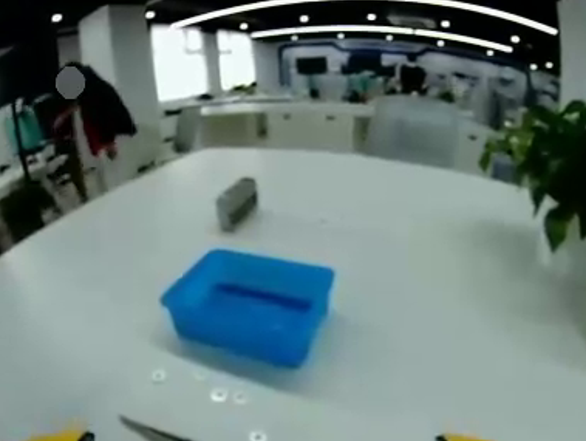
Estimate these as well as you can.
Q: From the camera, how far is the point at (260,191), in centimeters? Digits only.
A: 79.5
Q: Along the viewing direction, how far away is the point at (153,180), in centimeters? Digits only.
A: 95.4
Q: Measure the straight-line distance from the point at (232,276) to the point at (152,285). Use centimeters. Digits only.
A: 13.0
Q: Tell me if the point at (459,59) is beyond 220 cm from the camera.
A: yes
